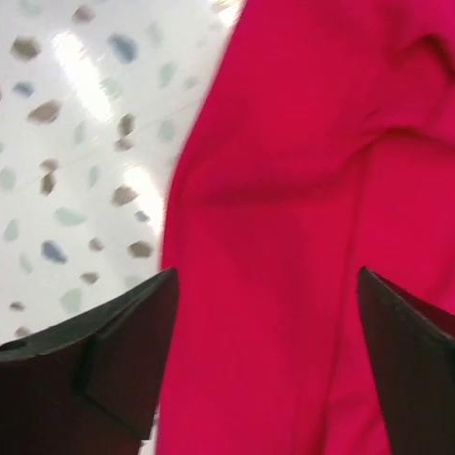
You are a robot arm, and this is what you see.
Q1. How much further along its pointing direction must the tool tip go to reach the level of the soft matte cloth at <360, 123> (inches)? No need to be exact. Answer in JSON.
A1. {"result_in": 5}

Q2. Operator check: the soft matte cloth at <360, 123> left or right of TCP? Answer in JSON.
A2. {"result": "right"}

